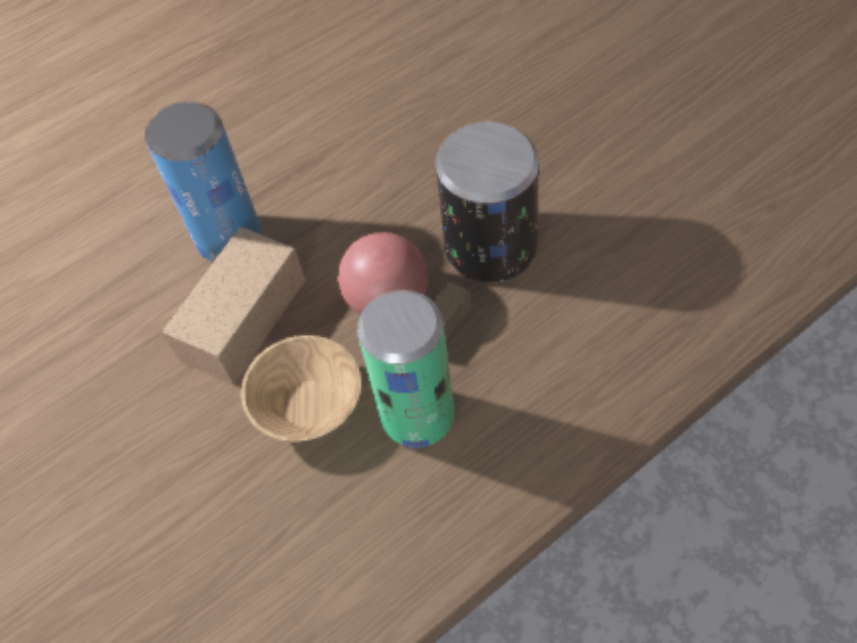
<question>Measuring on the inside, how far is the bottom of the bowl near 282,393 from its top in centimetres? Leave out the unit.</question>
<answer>2.6</answer>
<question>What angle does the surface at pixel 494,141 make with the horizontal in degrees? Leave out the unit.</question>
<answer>0</answer>
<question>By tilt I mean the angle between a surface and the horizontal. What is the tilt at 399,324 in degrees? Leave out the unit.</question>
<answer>0</answer>
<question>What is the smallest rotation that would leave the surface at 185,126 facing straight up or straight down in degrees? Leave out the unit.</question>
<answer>0</answer>
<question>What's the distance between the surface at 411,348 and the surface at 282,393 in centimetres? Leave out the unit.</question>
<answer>17.2</answer>
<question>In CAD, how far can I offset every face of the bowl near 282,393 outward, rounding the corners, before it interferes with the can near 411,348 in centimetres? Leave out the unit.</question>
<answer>1.3</answer>
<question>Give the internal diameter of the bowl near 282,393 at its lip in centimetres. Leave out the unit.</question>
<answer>8.0</answer>
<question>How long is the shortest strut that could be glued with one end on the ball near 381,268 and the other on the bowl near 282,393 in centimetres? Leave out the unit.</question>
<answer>2.9</answer>
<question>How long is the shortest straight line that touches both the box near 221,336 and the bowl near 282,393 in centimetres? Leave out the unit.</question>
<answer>1.6</answer>
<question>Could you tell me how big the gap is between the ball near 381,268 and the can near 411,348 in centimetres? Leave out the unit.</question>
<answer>4.4</answer>
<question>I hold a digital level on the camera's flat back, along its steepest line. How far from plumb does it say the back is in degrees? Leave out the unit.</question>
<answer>59</answer>
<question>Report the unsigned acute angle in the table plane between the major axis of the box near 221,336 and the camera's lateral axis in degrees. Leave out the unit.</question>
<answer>62</answer>
